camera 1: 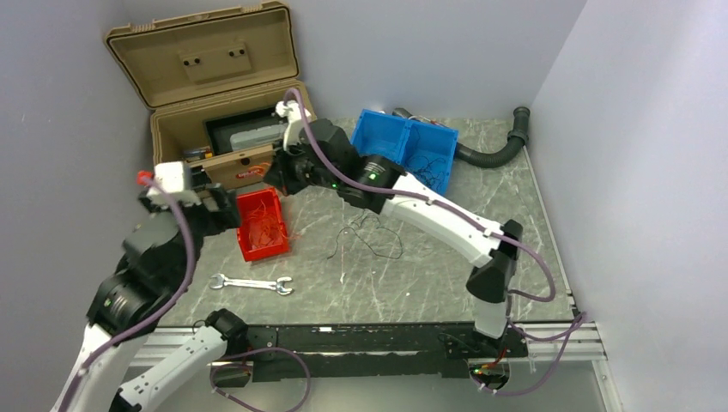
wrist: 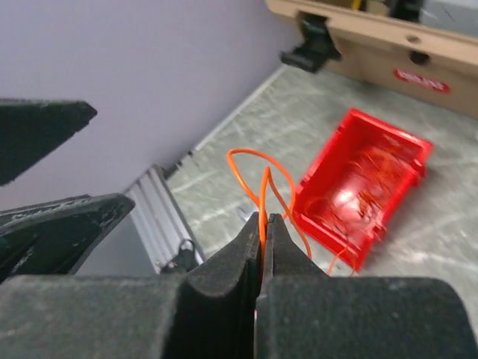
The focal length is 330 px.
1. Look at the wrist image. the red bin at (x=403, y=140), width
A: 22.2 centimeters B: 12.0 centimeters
B
